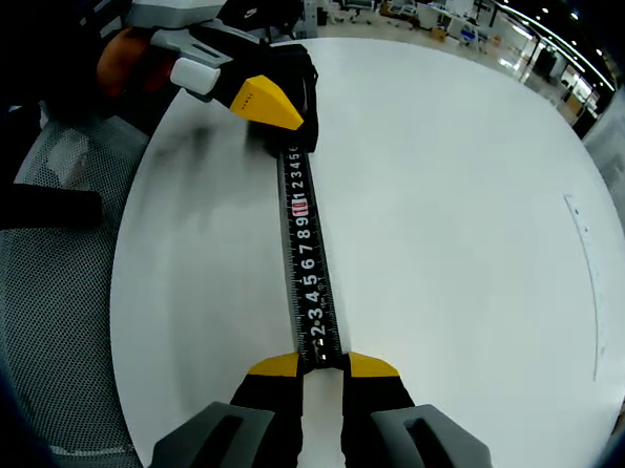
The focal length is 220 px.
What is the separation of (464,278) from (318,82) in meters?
0.265

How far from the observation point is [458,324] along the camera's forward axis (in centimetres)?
12.3

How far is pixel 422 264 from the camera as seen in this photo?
0.466ft

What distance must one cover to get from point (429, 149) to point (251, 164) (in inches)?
6.55

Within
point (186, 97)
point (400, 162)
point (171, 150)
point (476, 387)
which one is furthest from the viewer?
point (186, 97)

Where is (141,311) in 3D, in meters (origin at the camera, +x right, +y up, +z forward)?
(-0.146, -0.063, 0.139)

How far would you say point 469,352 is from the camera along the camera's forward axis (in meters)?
0.114

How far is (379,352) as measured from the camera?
0.122 m

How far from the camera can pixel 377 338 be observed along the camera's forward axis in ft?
0.413

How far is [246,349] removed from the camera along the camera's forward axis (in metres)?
0.128

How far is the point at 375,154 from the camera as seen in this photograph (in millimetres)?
181

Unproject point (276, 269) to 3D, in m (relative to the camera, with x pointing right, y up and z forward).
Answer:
(-0.024, -0.024, 0.148)

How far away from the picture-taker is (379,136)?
19.0 centimetres

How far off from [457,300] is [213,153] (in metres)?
0.248

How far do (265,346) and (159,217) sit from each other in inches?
5.91

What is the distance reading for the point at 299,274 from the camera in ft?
0.406

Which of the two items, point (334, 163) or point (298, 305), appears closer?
point (298, 305)

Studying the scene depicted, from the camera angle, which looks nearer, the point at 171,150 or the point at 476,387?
the point at 476,387

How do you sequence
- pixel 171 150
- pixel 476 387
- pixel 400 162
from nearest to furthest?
1. pixel 476 387
2. pixel 400 162
3. pixel 171 150

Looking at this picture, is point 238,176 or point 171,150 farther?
point 171,150

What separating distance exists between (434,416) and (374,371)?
3.9cm

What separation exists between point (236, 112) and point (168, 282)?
13.7 centimetres

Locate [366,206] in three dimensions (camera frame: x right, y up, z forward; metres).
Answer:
(0.040, 0.021, 0.162)
